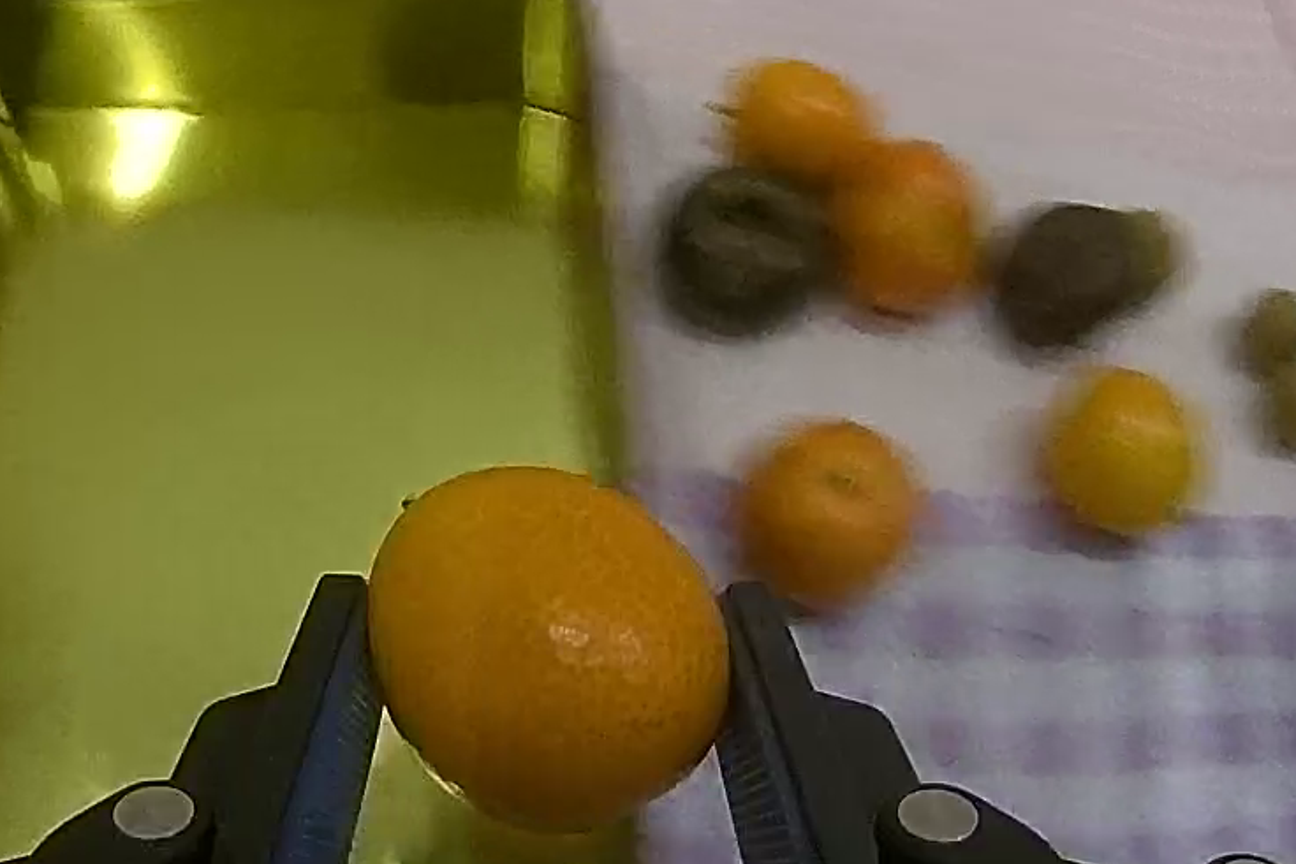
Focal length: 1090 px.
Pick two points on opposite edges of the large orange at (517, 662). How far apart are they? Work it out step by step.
Real span ≈ 3.3 cm
Edge pixels: (412, 746), (675, 539)
Span in pixels = sqrt((675 - 412)^2 + (746 - 539)^2) = 335 px
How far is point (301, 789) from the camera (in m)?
0.08
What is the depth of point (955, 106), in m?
0.30
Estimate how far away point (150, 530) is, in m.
0.22
